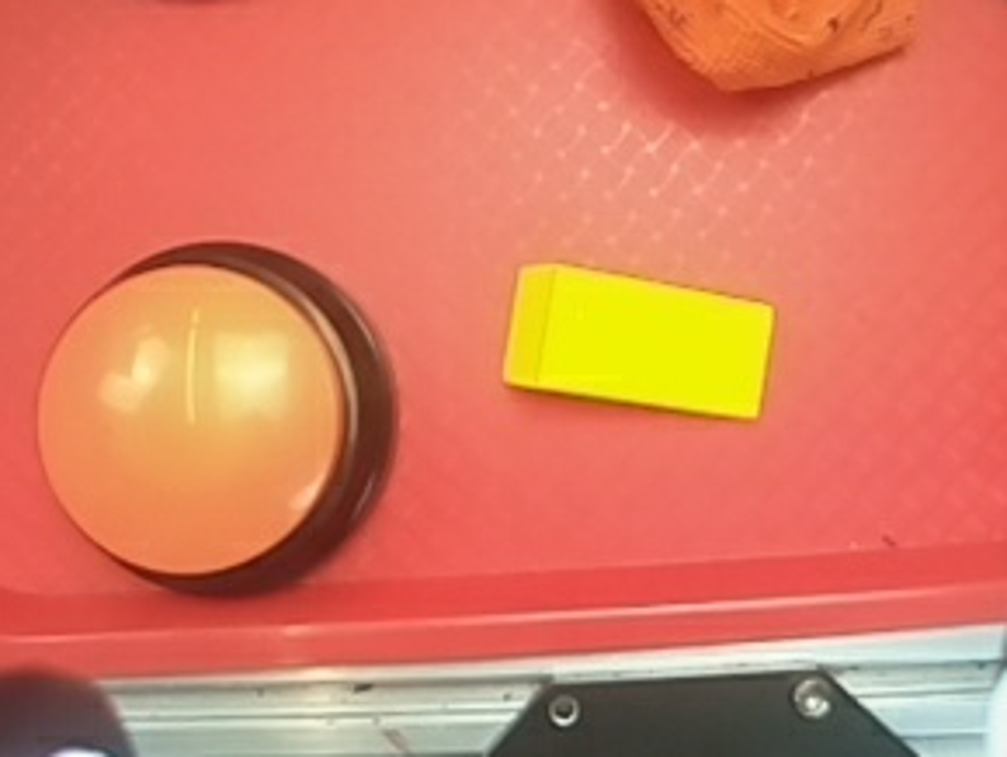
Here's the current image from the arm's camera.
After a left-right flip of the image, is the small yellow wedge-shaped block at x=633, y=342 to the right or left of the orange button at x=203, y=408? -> Left.
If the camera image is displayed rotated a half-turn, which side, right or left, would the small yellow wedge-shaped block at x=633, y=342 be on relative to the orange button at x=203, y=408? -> Left.
